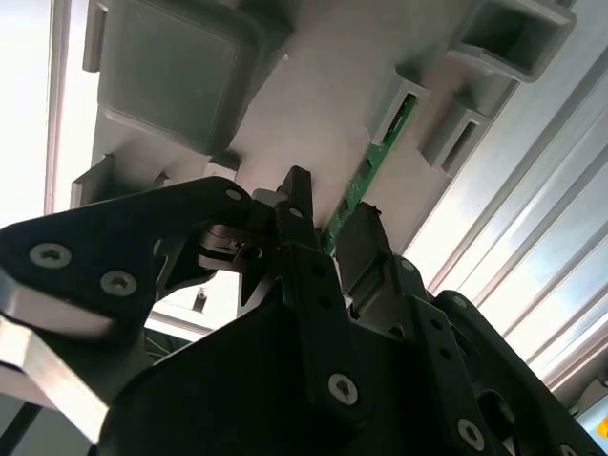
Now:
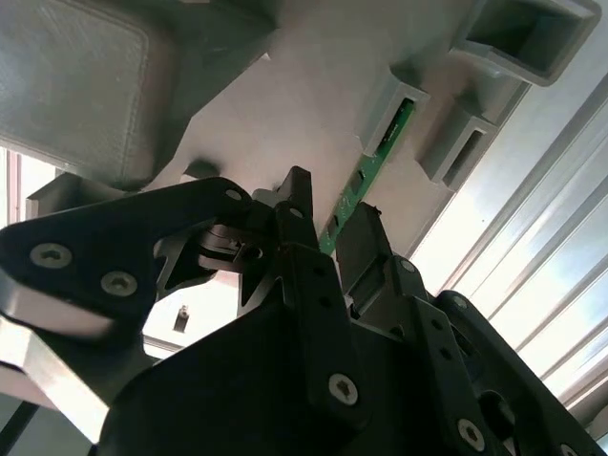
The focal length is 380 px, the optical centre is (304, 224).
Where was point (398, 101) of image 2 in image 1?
[402, 96]
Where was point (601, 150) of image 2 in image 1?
[584, 141]
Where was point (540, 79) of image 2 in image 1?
[526, 77]
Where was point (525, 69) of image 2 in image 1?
[513, 68]
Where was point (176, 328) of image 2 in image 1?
[194, 308]
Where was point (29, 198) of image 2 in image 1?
[74, 182]
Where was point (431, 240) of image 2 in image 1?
[431, 224]
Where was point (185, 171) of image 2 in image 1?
[211, 160]
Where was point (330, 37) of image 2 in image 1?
[342, 40]
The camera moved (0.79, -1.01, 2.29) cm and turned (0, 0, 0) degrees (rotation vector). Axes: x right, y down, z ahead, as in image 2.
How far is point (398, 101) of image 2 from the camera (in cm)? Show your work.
In image 1: (402, 96)
Lens distortion: small
Corrected for the turn = (402, 96) rotated by (0, 0, 0) degrees = (402, 96)
Disparity in y = 96 - 101 = -5 px, too small to triangulate
Depth by eye ~ 16.3 cm
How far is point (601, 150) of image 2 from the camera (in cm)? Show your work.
In image 1: (584, 141)
Lens distortion: small
Corrected for the turn = (584, 141) rotated by (0, 0, 0) degrees = (584, 141)
Disparity in x = 584 - 601 = -17 px
Pixels from centre = 584 - 304 = 280 px
Depth = (focal length * move right - pixels from centre * move ahead) / disparity = (380 * 0.79 - 280 * 2.29) / (-17) = (300.2 - 641.2) / (-17) = -341 / (-17) = 20.1 cm
